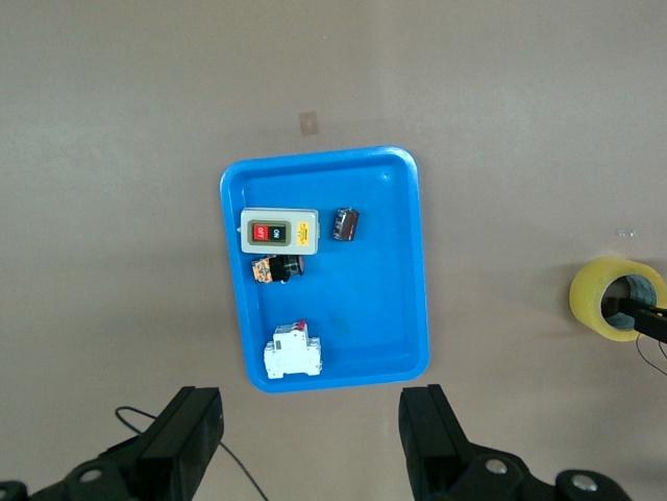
What is the depth value of point (189, 47)? Tell me briefly. Measured from the camera, point (189, 47) is 530 mm away.
In the actual world, point (261, 261) is how far from point (289, 237)? Tell me briefly. The estimated distance from point (289, 237) to point (261, 261) is 60 mm.
I need the actual distance from point (123, 125) to point (282, 418), not the on-screen one. Tell me briefly. Measured in 3D, the distance from point (123, 125) to point (282, 418) is 483 mm.
Tell me: point (123, 125) or point (295, 434), which is nearer the camera? Tell me briefly. Measured from the camera, the closer of point (123, 125) and point (295, 434) is point (123, 125).
Quick one: depth of point (90, 111)? Tell me briefly. The range from the camera to point (90, 111) is 545 mm.
